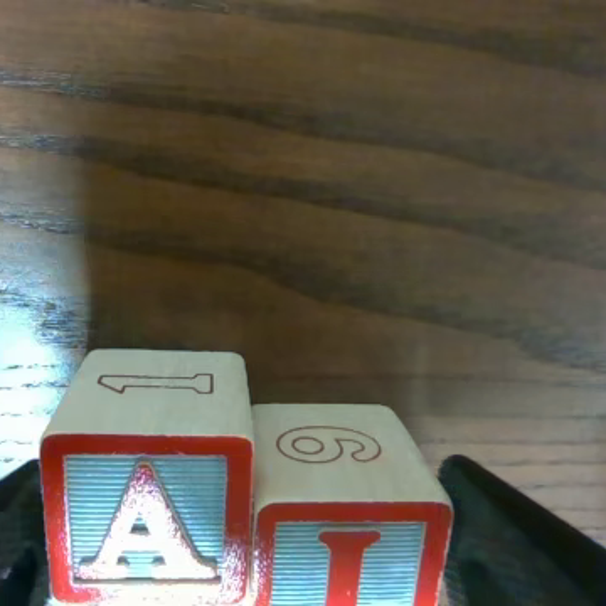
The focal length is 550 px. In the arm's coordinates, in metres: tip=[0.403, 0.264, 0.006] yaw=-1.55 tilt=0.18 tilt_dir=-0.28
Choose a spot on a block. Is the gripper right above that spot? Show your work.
Block: at (352, 505)
Where the gripper would land: (239, 501)
Gap right in the image ≈ 0.016 m
Gap up in the image ≈ 0.008 m
Image right, in the arm's axes = (cos(yaw), sin(yaw)) = (cos(-1.55), sin(-1.55)) = (0.021, -1.000)
Image up, in the arm's axes = (-sin(yaw), cos(yaw)) = (1.000, 0.021)
Move = gap right × image right + gap up × image up = 0.016 × (0.021, -1.000) + 0.008 × (1.000, 0.021) = (0.008, -0.016) m
Goal = tip + move = (0.403, 0.264) + (0.008, -0.016) = (0.411, 0.248) m
Distance to move = √(0.008² + (-0.016)²) = 0.018 m
Lined up (within 0.02 m)? 0.018 < 0.02, so yes
